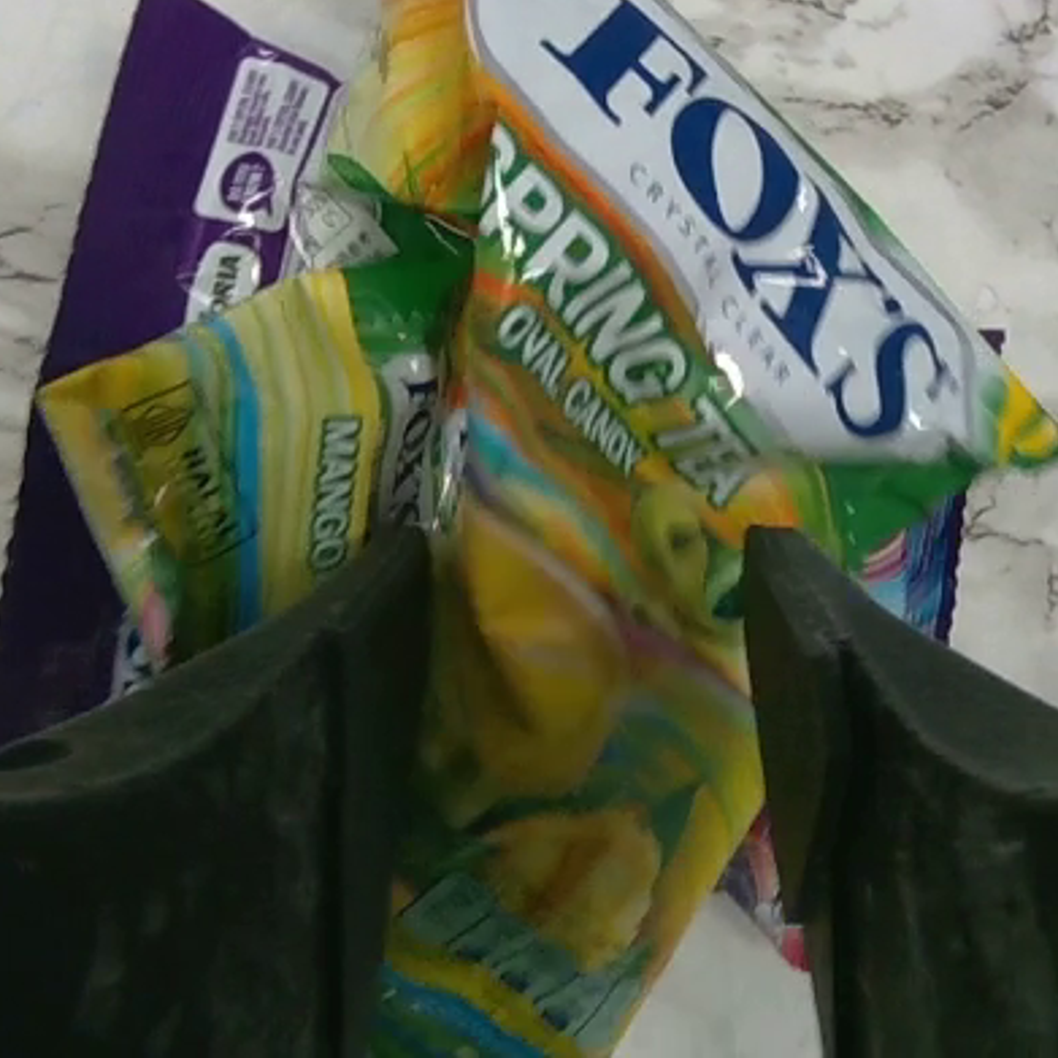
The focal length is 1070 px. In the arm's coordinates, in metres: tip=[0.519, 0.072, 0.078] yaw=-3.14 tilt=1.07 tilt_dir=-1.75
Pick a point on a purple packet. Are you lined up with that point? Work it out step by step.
Purple packet: pixel (217, 117)
Going straight down, the gripper lands at: (586, 544)
Gap right in the picture ~ -0.054 m
Gap up in the picture ~ 0.072 m
Picture right, in the arm's axes = (cos(yaw), sin(yaw)) = (cos(-3.14), sin(-3.14)) = (-1.000, -0.002)
Picture up, in the arm's axes = (-sin(yaw), cos(yaw)) = (0.002, -1.000)
Move = gap right * picture right + gap up * picture up = -0.054 * (-1.000, -0.002) + 0.072 * (0.002, -1.000) = (0.054, -0.072) m
Goal = tip + move = (0.519, 0.072) + (0.054, -0.072) = (0.573, 0.000) m
Distance to move = sqrt(0.054**2 + (-0.072)**2) = 0.090 m
Lined up (within 0.02 m)? 0.090 >= 0.02, so no
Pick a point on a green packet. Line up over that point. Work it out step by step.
Green packet: pixel (236, 450)
Going straight down, the gripper lands at: (586, 544)
Gap right in the picture ~ -0.046 m
Gap up in the picture ~ 0.010 m
Picture right, in the arm's axes = (cos(yaw), sin(yaw)) = (cos(-3.14), sin(-3.14)) = (-1.000, -0.002)
Picture up, in the arm's axes = (-sin(yaw), cos(yaw)) = (0.002, -1.000)
Move = gap right * picture right + gap up * picture up = -0.046 * (-1.000, -0.002) + 0.010 * (0.002, -1.000) = (0.046, -0.010) m
Goal = tip + move = (0.519, 0.072) + (0.046, -0.010) = (0.565, 0.062) m
Distance to move = sqrt(0.046**2 + (-0.010)**2) = 0.047 m
Lined up before the move (within 0.02 m)? 0.047 >= 0.02, so no
